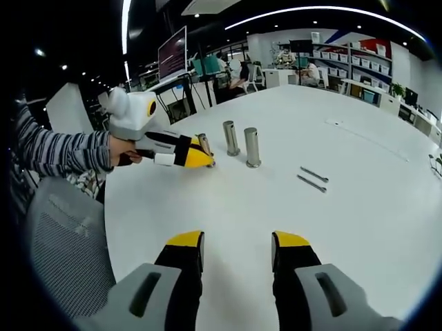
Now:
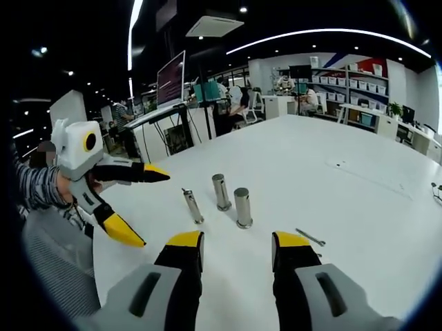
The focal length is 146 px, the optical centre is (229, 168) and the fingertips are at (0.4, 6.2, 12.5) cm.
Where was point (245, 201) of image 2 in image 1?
[254, 137]
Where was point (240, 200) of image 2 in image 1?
[249, 136]
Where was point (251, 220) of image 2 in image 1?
[259, 161]
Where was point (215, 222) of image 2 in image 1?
[226, 164]
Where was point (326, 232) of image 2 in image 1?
[328, 172]
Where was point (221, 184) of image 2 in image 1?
[231, 129]
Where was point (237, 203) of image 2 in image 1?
[247, 142]
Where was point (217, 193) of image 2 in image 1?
[227, 139]
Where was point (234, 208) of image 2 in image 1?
[243, 151]
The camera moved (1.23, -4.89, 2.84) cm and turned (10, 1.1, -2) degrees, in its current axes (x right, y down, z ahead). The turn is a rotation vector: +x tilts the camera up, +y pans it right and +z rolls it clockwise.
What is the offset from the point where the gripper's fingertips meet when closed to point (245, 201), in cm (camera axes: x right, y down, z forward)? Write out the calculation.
Same point in image 1: (254, 137)
Lens distortion: small
With the camera's turn undone = (254, 137) rotated by (-10, -1.1, 2) degrees = (251, 164)
Parallax in y = 164 − 201 = -37 px
Pixels from centre = 164 − 168 = -4 px
Depth = (focal length × move down − pixels from centre × move ahead) / parallax = (146 × (-4.89) − (-4) × 2.84) / (-37) = (-713.94 − (-11.36)) / (-37) = -702.58 / (-37) = 19.0 cm
Right of the camera = (x − centre x) × depth / focal length = (245 − 229) × 19.0 / 146 = 2.1 cm
Down from the camera = (y − centre y) × depth / focal length = (201 − 168) × 19.0 / 146 = 4.3 cm
From the fingertips = (right, down, depth) − fingertips = (2.1, 4.3, 19.0) − (0.4, 6.2, 12.5) = (1.7, -1.9, 6.5) cm
If I closed now, would that point be between the fingertips? no
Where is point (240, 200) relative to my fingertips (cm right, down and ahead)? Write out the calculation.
Same point in image 1: (249, 136)
Lens distortion: small
With the camera's turn undone = (249, 136) rotated by (-10, -1.1, 2) degrees = (246, 163)
Parallax in y = 163 − 200 = -37 px
Pixels from centre = 163 − 168 = -5 px
Depth = (focal length × move down − pixels from centre × move ahead) / parallax = (146 × (-4.89) − (-5) × 2.84) / (-37) = (-713.94 − (-14.2)) / (-37) = -699.74 / (-37) = 18.9 cm
Right of the camera = (x − centre x) × depth / focal length = (240 − 229) × 18.9 / 146 = 1.4 cm
Down from the camera = (y − centre y) × depth / focal length = (200 − 168) × 18.9 / 146 = 4.1 cm
From the fingertips = (right, down, depth) − fingertips = (1.4, 4.1, 18.9) − (0.4, 6.2, 12.5) = (1.0, -2.1, 6.4) cm
If I closed now, would that point be between the fingertips? no
